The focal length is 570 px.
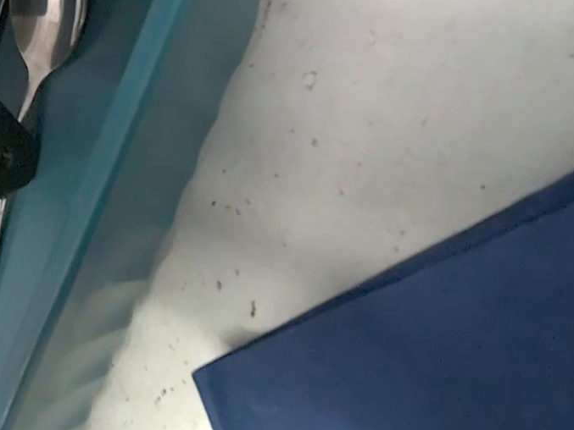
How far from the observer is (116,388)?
0.18 m

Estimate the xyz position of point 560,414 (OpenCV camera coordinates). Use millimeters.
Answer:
(51, 37, 146)

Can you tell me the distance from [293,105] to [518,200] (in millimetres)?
54

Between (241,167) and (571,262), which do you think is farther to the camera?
(241,167)

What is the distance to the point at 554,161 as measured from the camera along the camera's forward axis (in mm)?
150

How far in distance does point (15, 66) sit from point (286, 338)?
0.421ft

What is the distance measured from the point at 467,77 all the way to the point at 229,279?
7.5 cm

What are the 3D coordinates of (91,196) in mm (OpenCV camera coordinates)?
(-37, -3, 106)

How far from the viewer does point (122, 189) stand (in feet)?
0.37

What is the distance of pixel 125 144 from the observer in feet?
0.34

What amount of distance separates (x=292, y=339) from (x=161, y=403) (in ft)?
0.15

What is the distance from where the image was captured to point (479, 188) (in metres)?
0.15

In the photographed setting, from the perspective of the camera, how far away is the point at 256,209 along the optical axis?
6.57 inches

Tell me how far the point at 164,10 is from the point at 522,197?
0.09m

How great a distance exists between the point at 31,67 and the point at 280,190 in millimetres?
97

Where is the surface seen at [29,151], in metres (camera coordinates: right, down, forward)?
(-0.085, -0.020, 0.179)

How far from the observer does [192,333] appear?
17.0 centimetres

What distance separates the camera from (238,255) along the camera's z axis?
0.550 feet

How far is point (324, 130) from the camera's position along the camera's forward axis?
0.16m
